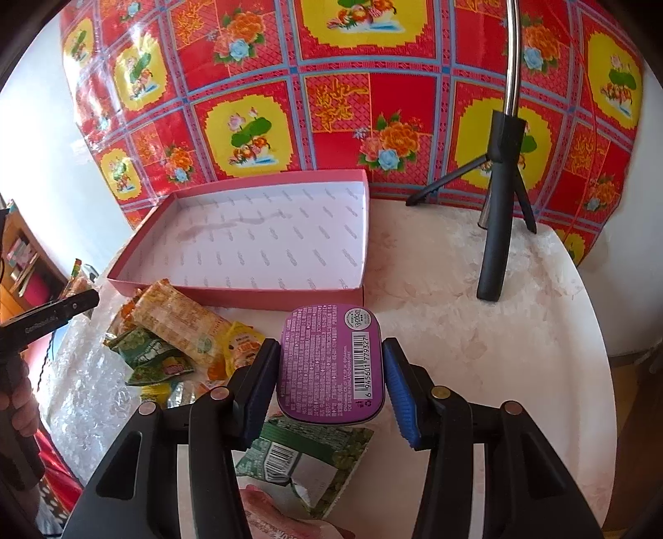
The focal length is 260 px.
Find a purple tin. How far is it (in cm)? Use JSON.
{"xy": [330, 373], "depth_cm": 10.0}
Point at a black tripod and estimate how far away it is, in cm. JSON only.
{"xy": [507, 128], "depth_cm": 13.8}
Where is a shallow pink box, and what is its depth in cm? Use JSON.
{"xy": [274, 242], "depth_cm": 24.6}
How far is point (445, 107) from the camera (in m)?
0.188
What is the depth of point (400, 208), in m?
0.269
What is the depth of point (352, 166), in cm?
26.6
